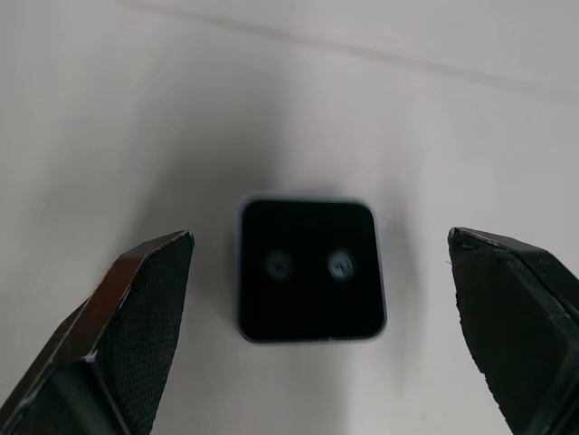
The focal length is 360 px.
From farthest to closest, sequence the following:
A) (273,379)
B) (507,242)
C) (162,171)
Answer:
(162,171), (273,379), (507,242)

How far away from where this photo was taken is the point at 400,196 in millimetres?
138

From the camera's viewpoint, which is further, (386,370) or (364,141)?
(364,141)

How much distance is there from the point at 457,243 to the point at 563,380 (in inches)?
1.60

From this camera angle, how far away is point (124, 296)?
0.063 meters

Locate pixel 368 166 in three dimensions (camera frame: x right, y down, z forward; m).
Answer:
(0.033, -0.020, 0.143)

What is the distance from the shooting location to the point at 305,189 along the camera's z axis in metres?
0.135

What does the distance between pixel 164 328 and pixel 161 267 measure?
0.013 meters

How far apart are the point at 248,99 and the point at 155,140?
41 millimetres

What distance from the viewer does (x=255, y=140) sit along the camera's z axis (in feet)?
0.458

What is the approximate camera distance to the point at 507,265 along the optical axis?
7.1 centimetres

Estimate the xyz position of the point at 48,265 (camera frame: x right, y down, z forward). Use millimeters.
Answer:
(-70, 14, 104)

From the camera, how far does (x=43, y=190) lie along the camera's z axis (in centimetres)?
11.3

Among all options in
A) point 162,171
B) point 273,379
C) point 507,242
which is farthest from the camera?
point 162,171

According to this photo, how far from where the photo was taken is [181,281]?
3.53 inches

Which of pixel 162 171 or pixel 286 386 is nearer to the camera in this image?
pixel 286 386

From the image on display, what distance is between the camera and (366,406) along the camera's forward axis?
0.108 m

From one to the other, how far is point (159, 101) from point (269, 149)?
0.046m

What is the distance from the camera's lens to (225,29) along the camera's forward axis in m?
0.158

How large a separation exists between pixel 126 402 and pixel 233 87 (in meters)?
0.121

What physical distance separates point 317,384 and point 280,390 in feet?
0.040

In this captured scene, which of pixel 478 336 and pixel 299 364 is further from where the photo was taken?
pixel 299 364

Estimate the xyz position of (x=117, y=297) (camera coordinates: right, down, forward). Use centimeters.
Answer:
(-3.0, 1.4, 6.3)
